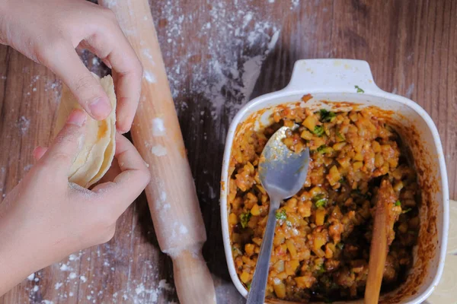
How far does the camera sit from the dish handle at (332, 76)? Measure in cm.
That's 54.1 cm.
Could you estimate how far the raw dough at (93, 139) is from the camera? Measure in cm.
The camera is 52.4 cm from the raw dough at (93, 139).
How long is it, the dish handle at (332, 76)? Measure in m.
Roughly 0.062 m at its longest.
